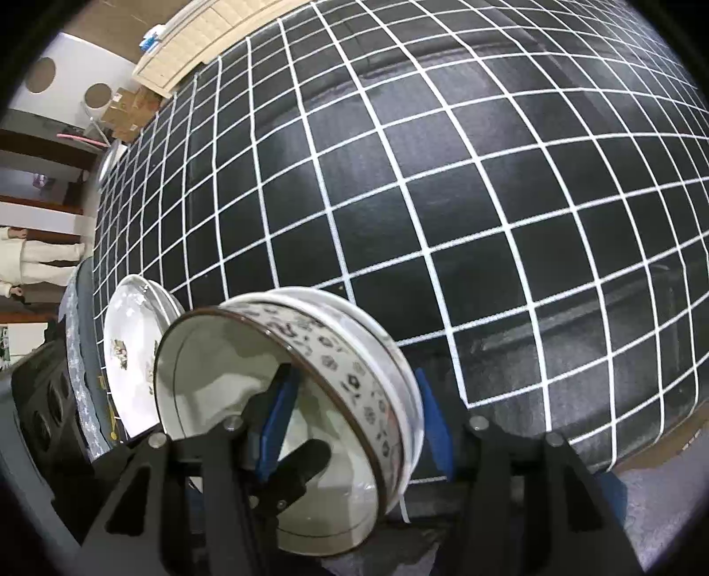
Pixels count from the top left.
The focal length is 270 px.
Q: Which is closer to the camera if you compare the point at x=362, y=146 and the point at x=232, y=169?
A: the point at x=362, y=146
Q: Using depth, how far is the point at x=186, y=130 from the point at x=362, y=146?
A: approximately 27.3 cm
Q: How do the point at x=224, y=251 and the point at x=186, y=130 compare, which is closer to the camera?
A: the point at x=224, y=251
Q: Along the viewing direction, how far away is the point at x=474, y=169?
A: approximately 16.5 cm
Q: Give the depth of the point at x=477, y=254 relative to the camera.
A: approximately 15.9 cm
Q: What is the direct line distance between the point at x=425, y=115 and the point at x=474, y=169?
A: approximately 6.6 cm
Q: From this vantage point, how far off is the point at x=425, y=115?
A: approximately 18.0 cm
Q: Tell me the distance between the point at x=232, y=169 and the point at x=224, y=251.
A: approximately 8.6 cm
